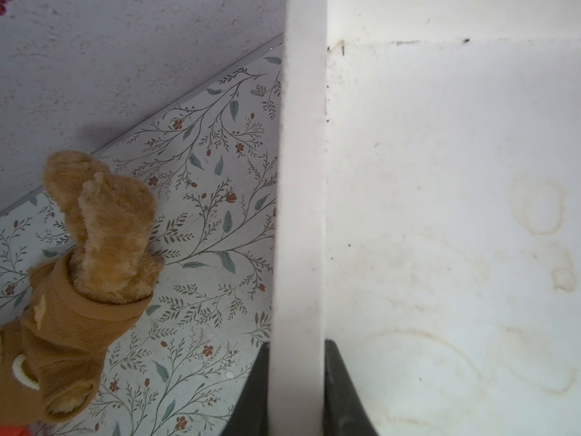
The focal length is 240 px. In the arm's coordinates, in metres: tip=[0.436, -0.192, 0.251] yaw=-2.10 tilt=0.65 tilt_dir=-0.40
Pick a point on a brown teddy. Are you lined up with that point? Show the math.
Brown teddy: at (37, 359)
Going straight down, the gripper lands at: (305, 353)
Offset right in the picture ≈ -0.292 m
Offset up in the picture ≈ -0.059 m
Picture right, in the arm's axes = (cos(yaw), sin(yaw)) = (cos(-2.10), sin(-2.10)) = (-0.505, -0.863)
Picture up, in the arm's axes = (-sin(yaw), cos(yaw)) = (0.863, -0.505)
Move = offset right × picture right + offset up × picture up = -0.292 × (-0.505, -0.863) + (-0.059) × (0.863, -0.505) = (0.097, 0.282) m
Goal = tip + move = (0.436, -0.192) + (0.097, 0.282) = (0.533, 0.090) m
Distance to move = √(0.097² + 0.282²) = 0.298 m
Lined up (within 0.02 m)? 0.298 ≥ 0.02, so no
